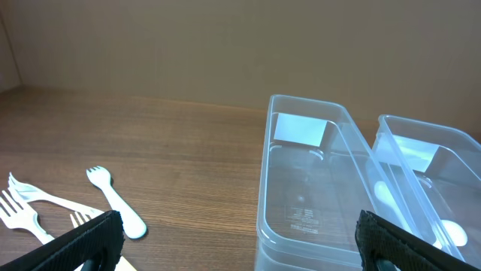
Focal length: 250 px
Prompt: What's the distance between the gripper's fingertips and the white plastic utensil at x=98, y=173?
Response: 32.9 cm away.

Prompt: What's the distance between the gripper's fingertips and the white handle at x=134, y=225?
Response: 23.4 cm away.

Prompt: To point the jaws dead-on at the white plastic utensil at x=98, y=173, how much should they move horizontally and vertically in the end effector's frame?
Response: Move 20.7 cm to the left and 13.1 cm down.

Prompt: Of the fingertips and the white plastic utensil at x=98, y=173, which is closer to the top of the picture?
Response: The white plastic utensil at x=98, y=173 is nearer the top of the picture than the fingertips.

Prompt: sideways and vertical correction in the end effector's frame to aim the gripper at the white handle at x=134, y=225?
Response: The sideways and vertical offset from the gripper's axis to the white handle at x=134, y=225 is 12.4 cm to the left and 14.5 cm down.

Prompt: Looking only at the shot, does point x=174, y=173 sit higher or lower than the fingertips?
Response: In the shot, point x=174, y=173 appears higher than the fingertips.

